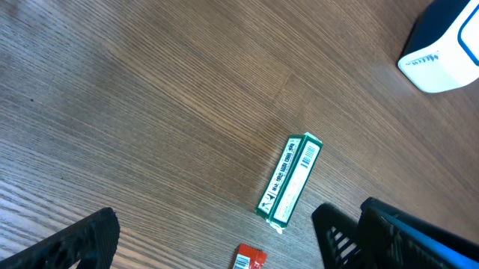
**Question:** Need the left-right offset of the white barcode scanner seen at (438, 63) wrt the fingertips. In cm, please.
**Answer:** 25.4 cm to the right.

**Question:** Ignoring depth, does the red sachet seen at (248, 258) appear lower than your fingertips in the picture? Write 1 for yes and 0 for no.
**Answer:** 1.

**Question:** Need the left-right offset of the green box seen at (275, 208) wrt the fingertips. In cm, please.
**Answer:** 3.4 cm to the right.

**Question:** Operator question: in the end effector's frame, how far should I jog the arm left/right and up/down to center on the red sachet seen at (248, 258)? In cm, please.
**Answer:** 1.0 cm to the right, then 15.8 cm down.

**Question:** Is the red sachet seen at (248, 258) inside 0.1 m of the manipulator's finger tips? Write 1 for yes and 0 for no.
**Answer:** 0

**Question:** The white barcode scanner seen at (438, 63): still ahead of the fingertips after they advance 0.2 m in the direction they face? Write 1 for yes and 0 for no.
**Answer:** 1

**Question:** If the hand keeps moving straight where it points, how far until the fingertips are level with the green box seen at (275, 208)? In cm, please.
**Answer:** Approximately 10.9 cm.

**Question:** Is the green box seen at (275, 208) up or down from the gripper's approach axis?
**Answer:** Down.

